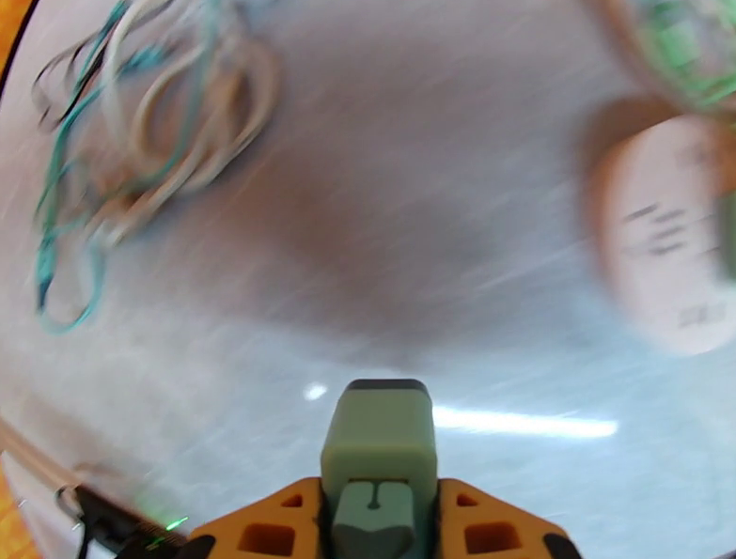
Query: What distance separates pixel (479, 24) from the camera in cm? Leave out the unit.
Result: 14.7
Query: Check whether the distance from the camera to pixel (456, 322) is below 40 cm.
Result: Yes.
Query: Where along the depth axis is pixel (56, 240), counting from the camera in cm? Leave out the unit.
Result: 19.7
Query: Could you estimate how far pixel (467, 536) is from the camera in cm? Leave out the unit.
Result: 6.2
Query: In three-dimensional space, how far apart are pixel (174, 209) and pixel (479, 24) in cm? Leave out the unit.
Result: 17.3
